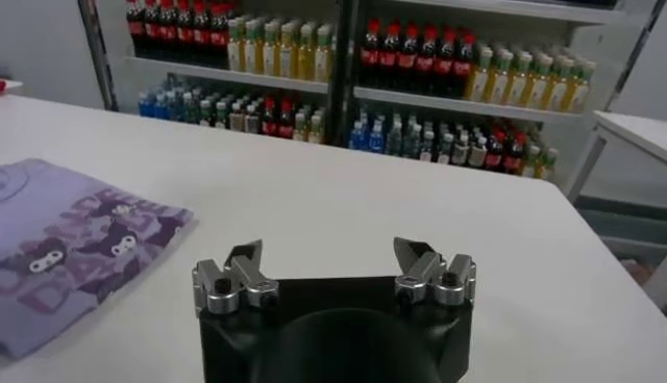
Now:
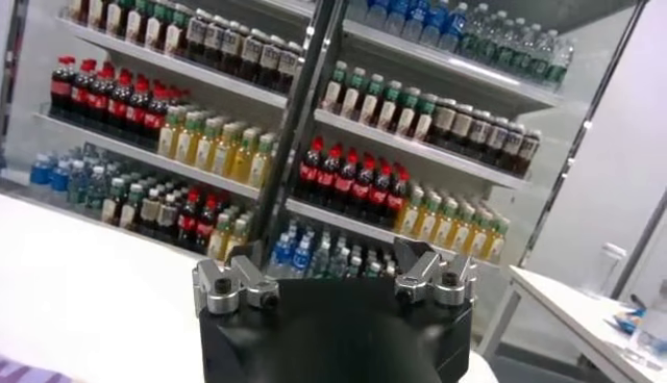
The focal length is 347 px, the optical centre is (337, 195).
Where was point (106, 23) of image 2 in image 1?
out of view
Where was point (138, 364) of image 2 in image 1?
[281, 203]
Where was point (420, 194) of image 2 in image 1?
[489, 54]
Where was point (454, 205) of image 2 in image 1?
[529, 59]
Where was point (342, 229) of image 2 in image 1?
[411, 107]
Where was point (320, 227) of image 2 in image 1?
[389, 109]
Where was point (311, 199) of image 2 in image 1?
[376, 83]
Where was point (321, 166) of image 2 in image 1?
[381, 46]
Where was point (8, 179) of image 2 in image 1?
hidden
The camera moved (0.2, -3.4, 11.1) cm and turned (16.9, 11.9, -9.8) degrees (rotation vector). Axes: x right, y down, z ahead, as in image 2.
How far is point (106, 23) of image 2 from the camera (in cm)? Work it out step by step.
Match in image 1: out of view, so can't triangulate
Depth ≈ 125.2 cm
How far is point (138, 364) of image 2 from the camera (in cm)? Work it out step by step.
Match in image 1: (281, 203)
Lens distortion: small
With the camera's turn undone = (281, 203) rotated by (-16.9, -11.9, 9.8) degrees = (188, 295)
Parallax in y = 295 - 364 = -69 px
Pixels from centre = 295 - 195 = 100 px
Depth = (focal length * move down - pixels from centre * move ahead) / parallax = (347 * (-3.4) - 100 * 11.1) / (-69) = (-1179.8 - 1110) / (-69) = -2289.8 / (-69) = 33.2 cm
